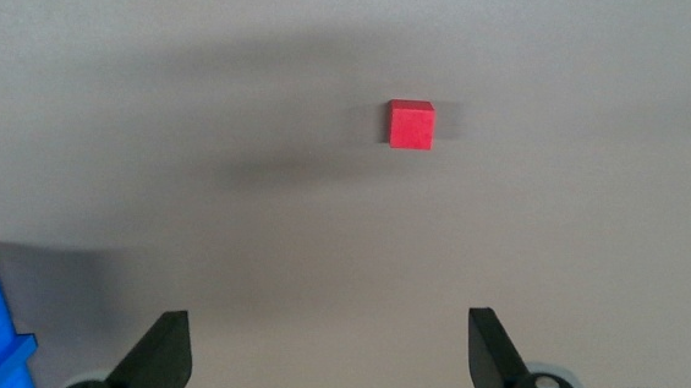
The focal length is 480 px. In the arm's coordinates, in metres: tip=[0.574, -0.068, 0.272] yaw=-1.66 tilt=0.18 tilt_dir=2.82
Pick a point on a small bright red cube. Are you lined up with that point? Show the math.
Small bright red cube: at (411, 132)
Going straight down, the gripper lands at: (357, 122)
Error right in the picture ≈ 0.046 m
Error up in the picture ≈ -0.002 m
Picture right, in the arm's axes = (cos(yaw), sin(yaw)) = (cos(-1.66), sin(-1.66)) = (-0.089, -0.996)
Picture up, in the arm's axes = (-sin(yaw), cos(yaw)) = (0.996, -0.089)
Move = error right × picture right + error up × picture up = 0.046 × (-0.089, -0.996) + (-0.002) × (0.996, -0.089) = (-0.006, -0.046) m
New position = tip + move = (0.574, -0.068) + (-0.006, -0.046) = (0.568, -0.114) m
Distance to move = √((-0.006)² + (-0.046)²) = 0.046 m
Lined up (within 0.02 m)? 0.046 ≥ 0.02, so no
